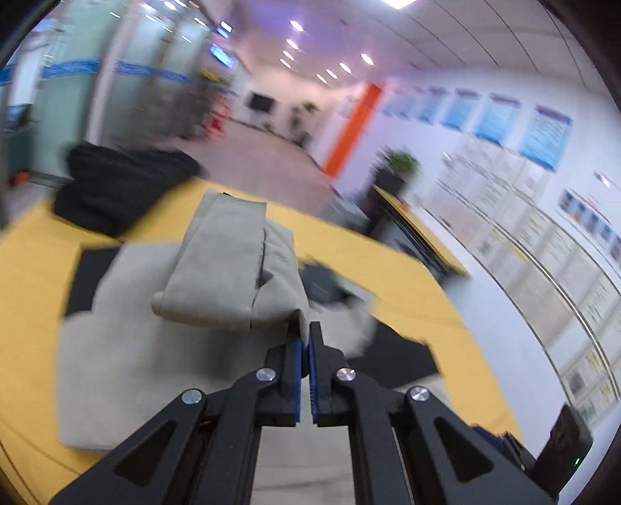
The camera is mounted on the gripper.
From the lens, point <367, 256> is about 0.79 m away.
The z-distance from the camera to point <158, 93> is 2.07 m.
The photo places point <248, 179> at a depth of 2.97 m.
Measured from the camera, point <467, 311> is 1.45 m away.
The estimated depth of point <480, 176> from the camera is 1.54 m.
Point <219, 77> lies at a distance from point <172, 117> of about 1.34 m.
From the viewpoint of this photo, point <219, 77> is 3.23 m away.
